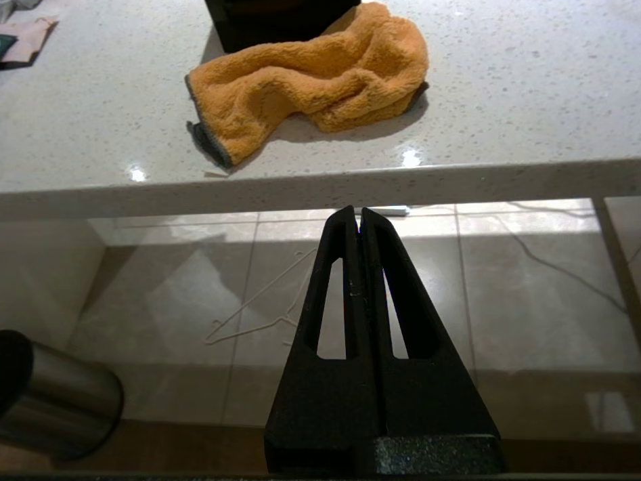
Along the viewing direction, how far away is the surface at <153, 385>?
The surface at <153, 385> has a depth from the camera of 44.4 inches.
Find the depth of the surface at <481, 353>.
The depth of the surface at <481, 353> is 39.3 inches.
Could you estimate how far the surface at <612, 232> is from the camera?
Relative to the camera, the surface at <612, 232> sits at a depth of 41.8 inches.
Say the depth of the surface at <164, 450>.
Seen from the camera, the surface at <164, 450> lies at a depth of 41.3 inches.
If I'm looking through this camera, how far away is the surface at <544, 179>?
From the lens, the surface at <544, 179> is about 11.3 inches away.
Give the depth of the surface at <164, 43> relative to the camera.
The camera's distance to the surface at <164, 43> comes out to 16.5 inches.
